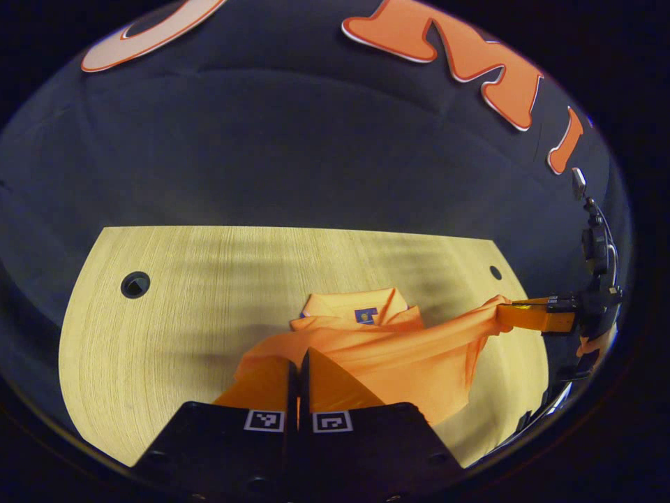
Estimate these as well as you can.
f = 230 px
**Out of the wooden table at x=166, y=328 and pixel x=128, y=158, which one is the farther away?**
The wooden table at x=166, y=328, by depth.

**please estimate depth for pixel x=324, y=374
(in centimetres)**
That's 10.5 centimetres.

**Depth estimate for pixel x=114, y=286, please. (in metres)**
Somewhere near 0.244 metres.

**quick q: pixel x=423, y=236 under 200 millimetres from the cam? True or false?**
False

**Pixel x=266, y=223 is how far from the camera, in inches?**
15.7 inches.

